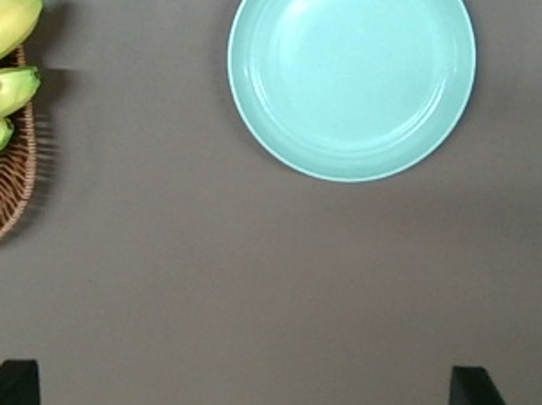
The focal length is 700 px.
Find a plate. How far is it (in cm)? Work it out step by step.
Position in the image: (352, 36)
Edge pixels: (228, 58), (474, 58)
Apparent size = 474 - 228 = 246 px
Physical size ≈ 19.8 cm
Distance from the camera = focal length · physical size / apparent size = 700 · 19.8 / 246 = 56.3 cm
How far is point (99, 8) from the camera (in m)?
0.584
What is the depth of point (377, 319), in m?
0.631
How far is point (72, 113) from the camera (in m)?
0.604
